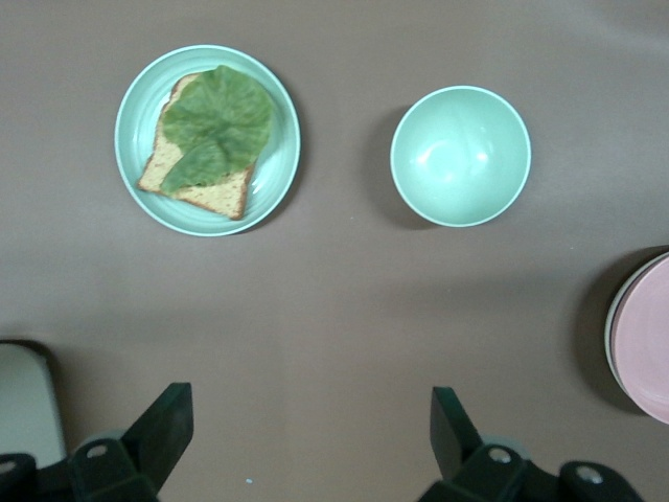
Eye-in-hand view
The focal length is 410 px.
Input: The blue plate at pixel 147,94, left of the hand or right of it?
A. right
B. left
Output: B
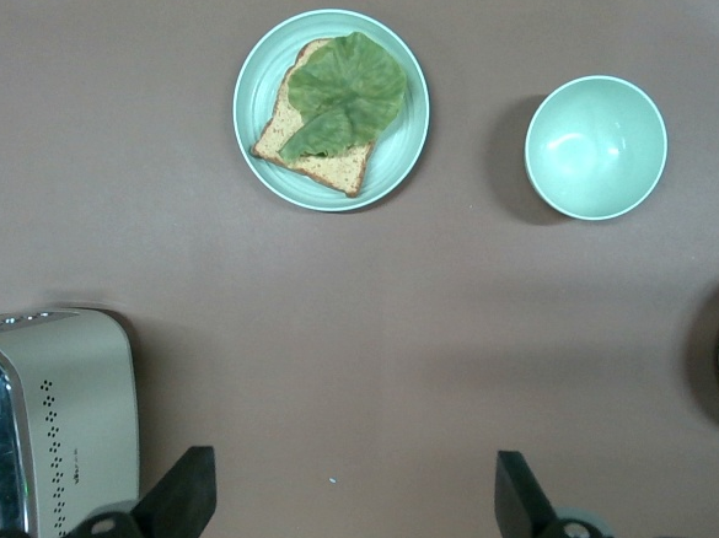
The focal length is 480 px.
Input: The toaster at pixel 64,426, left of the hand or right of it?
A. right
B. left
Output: B
